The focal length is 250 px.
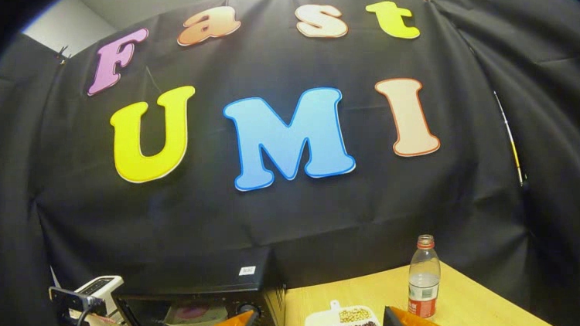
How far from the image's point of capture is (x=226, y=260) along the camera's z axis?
507 millimetres

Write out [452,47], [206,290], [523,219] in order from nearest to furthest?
[206,290]
[523,219]
[452,47]

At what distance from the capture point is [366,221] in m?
0.642

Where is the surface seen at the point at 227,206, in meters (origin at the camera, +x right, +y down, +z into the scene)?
(-0.170, 0.128, 0.647)

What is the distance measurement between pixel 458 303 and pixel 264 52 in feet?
3.083

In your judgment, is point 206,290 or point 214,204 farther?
point 214,204

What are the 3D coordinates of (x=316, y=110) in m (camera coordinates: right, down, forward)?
(0.072, -0.172, 0.687)

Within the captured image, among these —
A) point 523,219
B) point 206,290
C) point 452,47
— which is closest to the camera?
point 206,290

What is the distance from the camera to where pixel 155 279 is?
0.400 metres

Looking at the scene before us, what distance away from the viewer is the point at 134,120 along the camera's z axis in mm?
681

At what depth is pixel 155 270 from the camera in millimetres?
460

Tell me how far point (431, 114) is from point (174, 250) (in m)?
0.918

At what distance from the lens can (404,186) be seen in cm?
65.6

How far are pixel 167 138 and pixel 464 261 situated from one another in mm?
1033

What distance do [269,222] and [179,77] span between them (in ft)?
1.941

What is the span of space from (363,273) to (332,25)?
93.9cm

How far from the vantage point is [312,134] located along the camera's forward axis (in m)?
0.675

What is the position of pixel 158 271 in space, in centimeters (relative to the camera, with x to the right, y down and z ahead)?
(-30.9, 25.8, 45.7)

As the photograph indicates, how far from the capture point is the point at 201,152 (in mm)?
667

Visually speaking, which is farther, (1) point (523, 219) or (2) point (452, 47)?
(2) point (452, 47)

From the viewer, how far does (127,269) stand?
0.620 meters

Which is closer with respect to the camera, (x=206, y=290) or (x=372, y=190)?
(x=206, y=290)

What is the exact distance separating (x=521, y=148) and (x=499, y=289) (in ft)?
1.971
